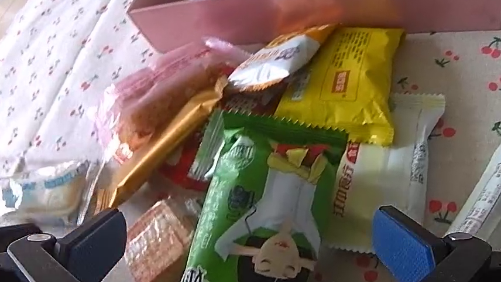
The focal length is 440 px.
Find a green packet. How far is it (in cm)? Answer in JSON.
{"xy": [263, 223], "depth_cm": 15.8}
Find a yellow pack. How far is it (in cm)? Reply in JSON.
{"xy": [344, 88], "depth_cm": 21.1}
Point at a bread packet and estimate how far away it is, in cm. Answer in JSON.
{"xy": [285, 54], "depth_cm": 22.5}
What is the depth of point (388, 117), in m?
0.198
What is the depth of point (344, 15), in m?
0.256
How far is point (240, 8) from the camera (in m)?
0.272
